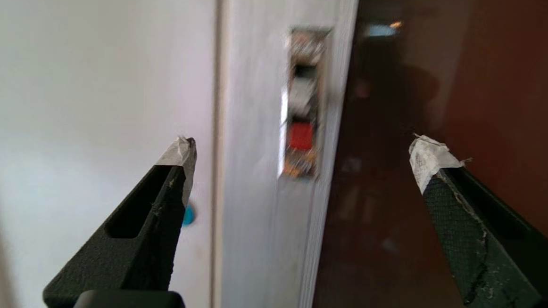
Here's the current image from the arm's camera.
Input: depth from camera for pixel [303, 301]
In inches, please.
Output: 8.6 inches
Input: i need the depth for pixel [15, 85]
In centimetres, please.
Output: 50.8 centimetres
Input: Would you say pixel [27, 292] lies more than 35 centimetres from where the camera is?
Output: yes
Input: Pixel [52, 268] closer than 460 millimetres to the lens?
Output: no
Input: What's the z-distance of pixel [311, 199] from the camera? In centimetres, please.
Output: 19.3 centimetres
